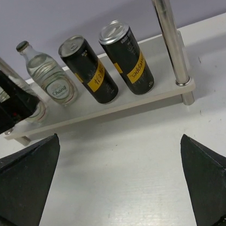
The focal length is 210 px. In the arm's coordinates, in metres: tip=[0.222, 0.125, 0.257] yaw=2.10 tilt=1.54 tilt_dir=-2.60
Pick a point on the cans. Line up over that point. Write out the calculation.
Cans: pixel (127, 60)
Spot straight below the gripper: (188, 217)
Error right in the picture ≈ -0.036 m
Error up in the picture ≈ 0.222 m
Picture right, in the arm's axes = (cos(yaw), sin(yaw)) = (cos(2.10), sin(2.10)) = (-0.505, 0.863)
Picture up, in the arm's axes = (-sin(yaw), cos(yaw)) = (-0.863, -0.505)
Move = error right · picture right + error up · picture up = -0.036 · (-0.505, 0.863) + 0.222 · (-0.863, -0.505) = (-0.173, -0.143) m
New position = tip + move = (0.222, 0.125) + (-0.173, -0.143) = (0.049, -0.018) m
Length of the move = √((-0.173)² + (-0.143)²) = 0.224 m
Lined up before the move (within 0.02 m)? 0.224 ≥ 0.02, so no
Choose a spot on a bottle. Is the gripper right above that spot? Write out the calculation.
Bottle: pixel (49, 79)
Spot straight below the gripper: (188, 217)
Error right in the picture ≈ -0.220 m
Error up in the picture ≈ 0.261 m
Picture right, in the arm's axes = (cos(yaw), sin(yaw)) = (cos(2.10), sin(2.10)) = (-0.505, 0.863)
Picture up, in the arm's axes = (-sin(yaw), cos(yaw)) = (-0.863, -0.505)
Move = error right · picture right + error up · picture up = -0.220 · (-0.505, 0.863) + 0.261 · (-0.863, -0.505) = (-0.114, -0.322) m
New position = tip + move = (0.222, 0.125) + (-0.114, -0.322) = (0.108, -0.197) m
Length of the move = √((-0.114)² + (-0.322)²) = 0.342 m
Lined up (within 0.02 m)? 0.342 ≥ 0.02, so no
